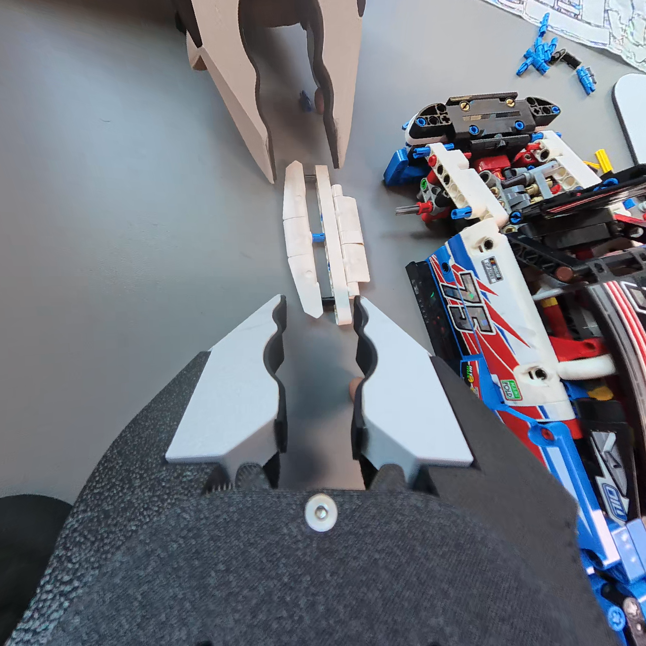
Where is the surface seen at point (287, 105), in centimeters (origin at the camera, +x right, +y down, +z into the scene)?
(-2.4, -14.8, 18.4)

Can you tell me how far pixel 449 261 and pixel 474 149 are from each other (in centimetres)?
7.0

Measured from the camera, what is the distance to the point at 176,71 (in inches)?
6.95

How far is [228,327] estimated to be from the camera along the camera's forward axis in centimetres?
14.9

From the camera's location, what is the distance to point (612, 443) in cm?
10.4

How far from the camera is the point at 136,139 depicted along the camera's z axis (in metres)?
0.163

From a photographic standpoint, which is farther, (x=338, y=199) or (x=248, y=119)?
(x=338, y=199)

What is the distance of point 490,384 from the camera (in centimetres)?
14.0

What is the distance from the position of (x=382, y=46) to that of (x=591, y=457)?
0.292 metres

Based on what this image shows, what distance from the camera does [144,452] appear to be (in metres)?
0.063

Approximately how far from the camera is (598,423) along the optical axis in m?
0.107

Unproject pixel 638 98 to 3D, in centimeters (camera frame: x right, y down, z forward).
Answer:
(27.4, -19.6, 23.6)

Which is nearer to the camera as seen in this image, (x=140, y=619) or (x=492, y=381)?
(x=140, y=619)

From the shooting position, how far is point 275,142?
17.7 centimetres

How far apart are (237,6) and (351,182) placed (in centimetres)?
9.5

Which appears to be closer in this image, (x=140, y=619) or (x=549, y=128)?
(x=140, y=619)

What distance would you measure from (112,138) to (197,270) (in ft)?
0.318

